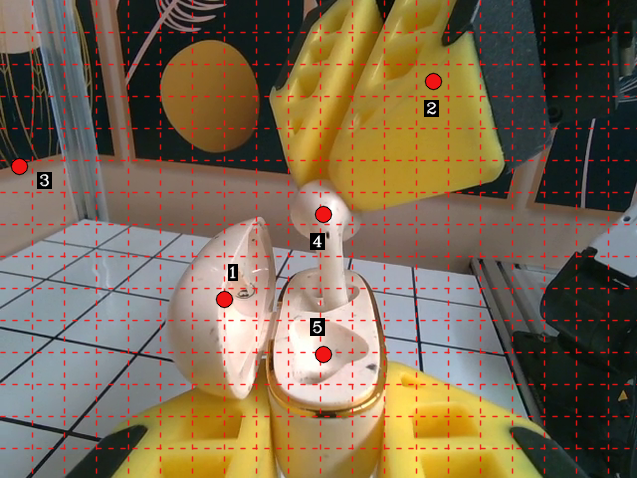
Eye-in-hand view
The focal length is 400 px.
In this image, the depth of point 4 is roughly 86mm.
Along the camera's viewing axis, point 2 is 78mm out.
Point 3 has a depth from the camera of 627mm.
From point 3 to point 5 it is 742mm.
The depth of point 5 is 79mm.
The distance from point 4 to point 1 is 30mm.
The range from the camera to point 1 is 67mm.
